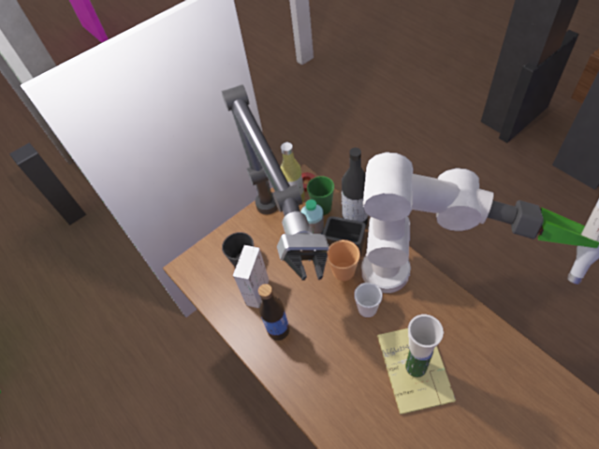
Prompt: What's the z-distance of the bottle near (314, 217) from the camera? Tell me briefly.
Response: Approximately 4.4ft.

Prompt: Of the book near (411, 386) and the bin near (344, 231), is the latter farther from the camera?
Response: Yes.

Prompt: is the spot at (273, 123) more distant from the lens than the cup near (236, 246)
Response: Yes.

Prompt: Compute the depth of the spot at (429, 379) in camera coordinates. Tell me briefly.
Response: Estimated at 3.8ft.

